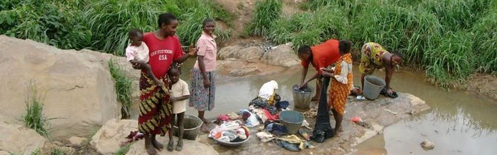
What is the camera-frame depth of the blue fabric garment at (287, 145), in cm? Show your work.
Edge pixels: (276, 143), (300, 149)
Actual size parallel to the image plane: about 24.9 cm
Size in pixels = sqrt((300 - 276)^2 + (149 - 143)^2) = 25 px
Focal length: about 470 px
Distance = focal length * actual size / size in pixels = 470 * 24.9 / 25 = 468.1 cm
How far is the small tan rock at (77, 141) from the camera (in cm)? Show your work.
Edge pixels: (68, 140), (86, 142)
Actual size parallel to the image plane: about 18.5 cm
Size in pixels = sqrt((86 - 68)^2 + (142 - 140)^2) = 18 px
Distance = focal length * actual size / size in pixels = 470 * 18.5 / 18 = 483.1 cm
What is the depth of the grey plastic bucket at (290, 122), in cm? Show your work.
Edge pixels: (278, 118), (304, 118)
Actual size parallel to the image plane: about 27.2 cm
Size in pixels = 304 - 278 = 26 px
Distance = focal length * actual size / size in pixels = 470 * 27.2 / 26 = 491.7 cm
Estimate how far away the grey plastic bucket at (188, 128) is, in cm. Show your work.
Edge pixels: (173, 125), (201, 125)
Actual size parallel to the image plane: about 26.9 cm
Size in pixels = 201 - 173 = 28 px
Distance = focal length * actual size / size in pixels = 470 * 26.9 / 28 = 451.5 cm
